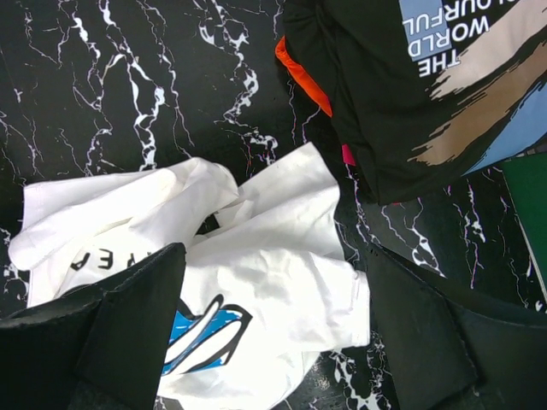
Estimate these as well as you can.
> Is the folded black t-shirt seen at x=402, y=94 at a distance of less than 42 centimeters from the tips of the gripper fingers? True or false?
True
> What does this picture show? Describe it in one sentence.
Two dark gripper fingers are above a black, white-veined marble-look surface with a crumpled white printed cloth and a folded black printed fabric item on it.
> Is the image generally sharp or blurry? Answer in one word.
Sharp
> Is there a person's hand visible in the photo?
No, there isn't one.
